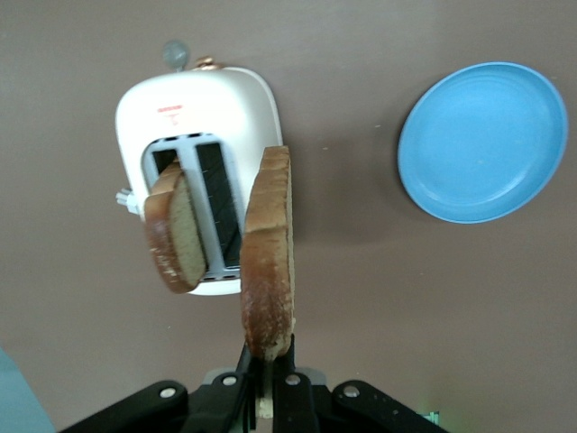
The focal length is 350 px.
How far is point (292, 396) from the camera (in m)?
0.107
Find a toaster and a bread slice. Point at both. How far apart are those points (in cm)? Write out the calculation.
Toaster: at (209, 116), depth: about 30.0 cm
Bread slice: at (171, 227), depth: about 28.6 cm
Gap in the image plane: about 9.9 cm
Depth gap = 30.0 - 28.6 = 1.4 cm
Total distance = sqrt(gap in the image plane^2 + depth gap^2) = sqrt(9.9^2 + 1.4^2) = 10.0 cm
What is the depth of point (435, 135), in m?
0.443
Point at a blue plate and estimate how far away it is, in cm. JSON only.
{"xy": [483, 137], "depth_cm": 44.1}
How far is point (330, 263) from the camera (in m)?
0.533
